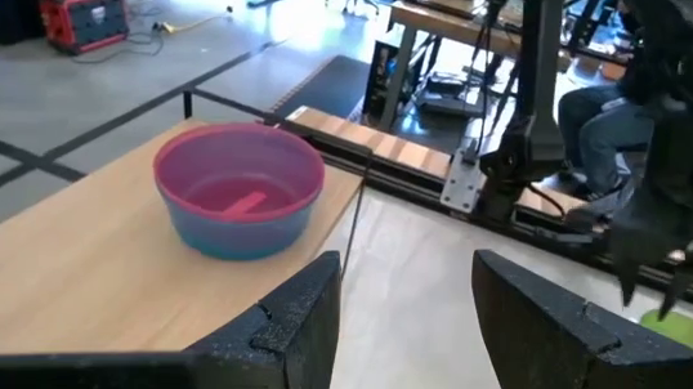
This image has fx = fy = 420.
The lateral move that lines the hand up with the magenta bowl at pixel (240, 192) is 0.12 m left.
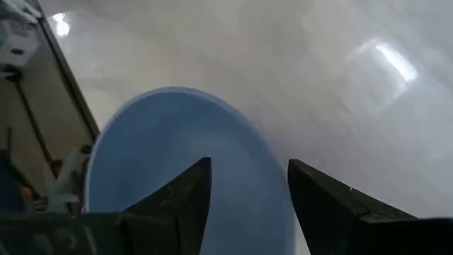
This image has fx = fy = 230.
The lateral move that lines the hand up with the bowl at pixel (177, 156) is 0.05 m left.
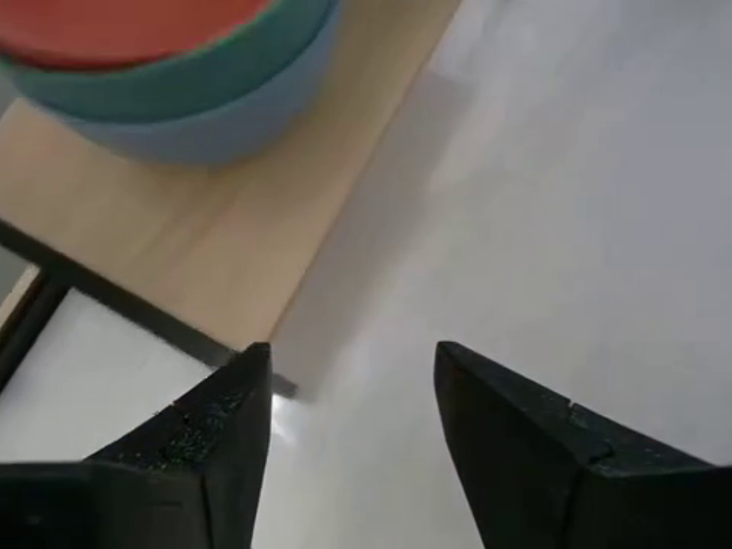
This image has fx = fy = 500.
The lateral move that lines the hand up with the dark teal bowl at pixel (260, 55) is 0.03 m left.
